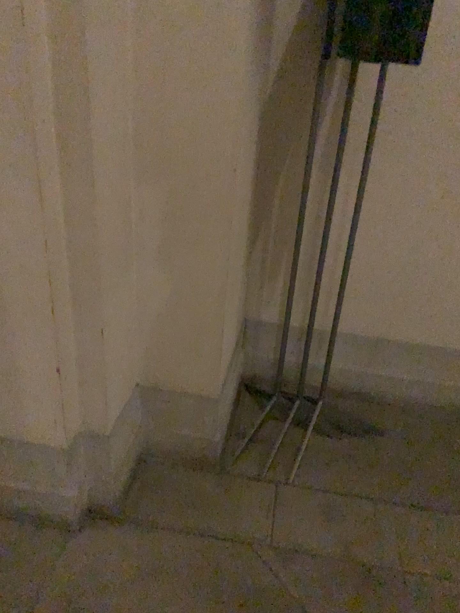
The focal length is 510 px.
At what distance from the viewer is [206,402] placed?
5.95 ft

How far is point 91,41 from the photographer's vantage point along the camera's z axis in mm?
1123

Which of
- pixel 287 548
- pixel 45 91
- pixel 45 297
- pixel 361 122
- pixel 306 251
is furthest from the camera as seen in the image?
pixel 306 251

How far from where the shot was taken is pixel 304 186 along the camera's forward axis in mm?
1970

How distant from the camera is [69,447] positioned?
5.13ft

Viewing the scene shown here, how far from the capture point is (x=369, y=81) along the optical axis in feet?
5.93

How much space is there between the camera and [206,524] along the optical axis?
172cm

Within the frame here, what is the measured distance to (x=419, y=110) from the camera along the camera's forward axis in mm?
1796

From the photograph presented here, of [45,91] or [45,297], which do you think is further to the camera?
[45,297]

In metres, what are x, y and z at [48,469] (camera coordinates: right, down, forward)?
(-0.56, 0.52, 1.57)

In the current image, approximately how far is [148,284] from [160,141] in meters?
0.44

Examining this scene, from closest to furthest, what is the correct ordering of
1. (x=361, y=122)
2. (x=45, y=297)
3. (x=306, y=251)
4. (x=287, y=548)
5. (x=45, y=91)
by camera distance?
(x=45, y=91) → (x=45, y=297) → (x=287, y=548) → (x=361, y=122) → (x=306, y=251)

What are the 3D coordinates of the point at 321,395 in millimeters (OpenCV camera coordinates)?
(385, 399, 2123)

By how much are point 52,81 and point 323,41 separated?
100 cm

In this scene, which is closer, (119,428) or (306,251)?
(119,428)

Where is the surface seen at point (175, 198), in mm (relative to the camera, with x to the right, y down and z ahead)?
(-157, -294, 1474)

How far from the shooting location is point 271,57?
176 cm

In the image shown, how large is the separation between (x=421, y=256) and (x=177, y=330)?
3.42 ft

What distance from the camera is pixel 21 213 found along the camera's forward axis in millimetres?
1188

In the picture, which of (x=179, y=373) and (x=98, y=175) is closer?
(x=98, y=175)

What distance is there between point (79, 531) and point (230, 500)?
1.70 ft

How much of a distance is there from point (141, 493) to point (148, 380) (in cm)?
41

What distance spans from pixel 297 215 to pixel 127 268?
802 mm
